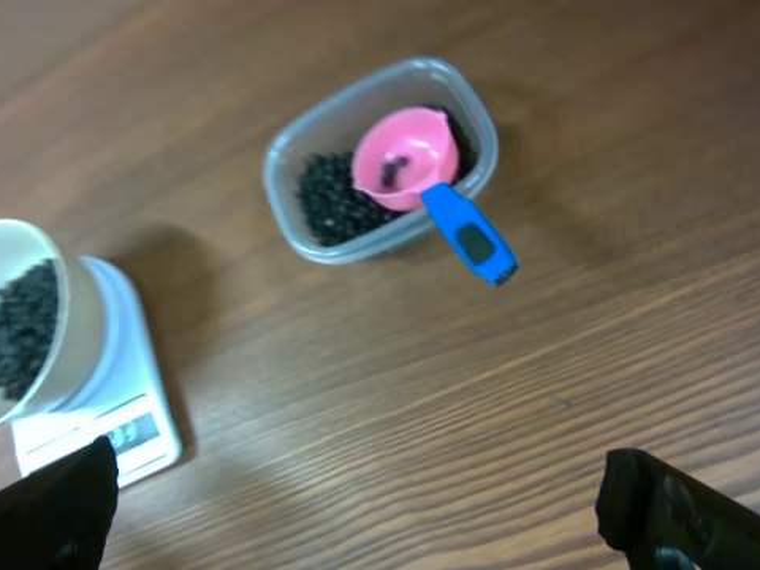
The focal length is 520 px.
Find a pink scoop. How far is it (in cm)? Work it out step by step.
Pixel: (412, 135)
Edge pixels: (362, 191), (447, 127)
Apparent size = √((447 − 362)² + (191 − 127)²) = 106 px
True size ≈ 7.4 cm
Depth = focal length × true size / apparent size = 520 × 7.4 / 106 = 36.3 cm
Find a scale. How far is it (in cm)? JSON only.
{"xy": [116, 409], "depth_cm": 43.4}
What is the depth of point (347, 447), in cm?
39.2
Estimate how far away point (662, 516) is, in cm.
8.0
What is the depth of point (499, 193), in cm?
39.9
